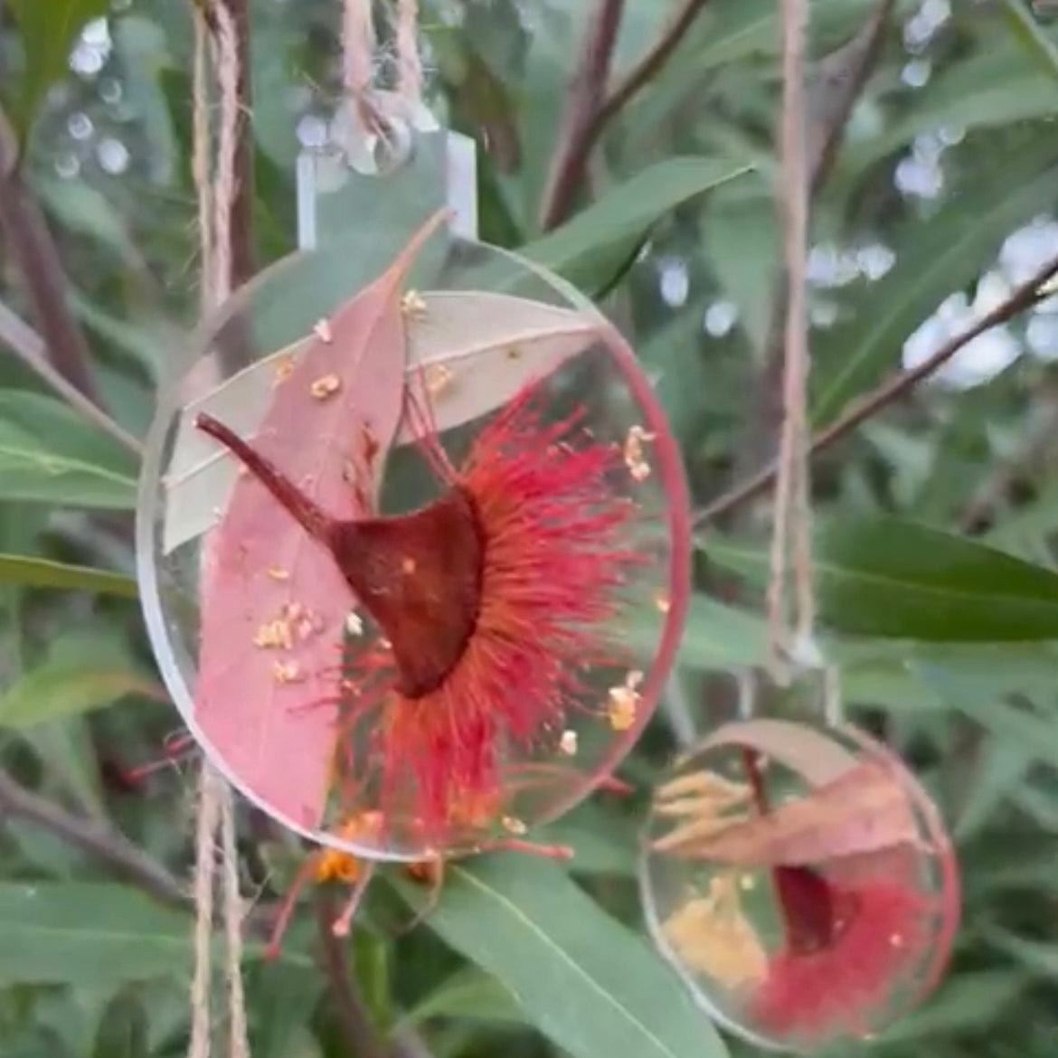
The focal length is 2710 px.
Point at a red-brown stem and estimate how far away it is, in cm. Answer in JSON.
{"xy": [272, 480], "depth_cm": 31.0}
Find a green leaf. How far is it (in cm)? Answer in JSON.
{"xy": [627, 217], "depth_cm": 41.4}
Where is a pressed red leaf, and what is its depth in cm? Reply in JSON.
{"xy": [284, 564], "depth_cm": 32.6}
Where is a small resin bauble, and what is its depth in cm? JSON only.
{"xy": [414, 545], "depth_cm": 31.1}
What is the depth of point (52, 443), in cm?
40.5
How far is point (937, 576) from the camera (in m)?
0.424
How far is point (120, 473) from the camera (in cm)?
40.9
